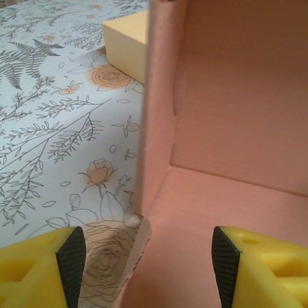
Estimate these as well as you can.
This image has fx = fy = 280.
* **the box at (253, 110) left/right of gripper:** right
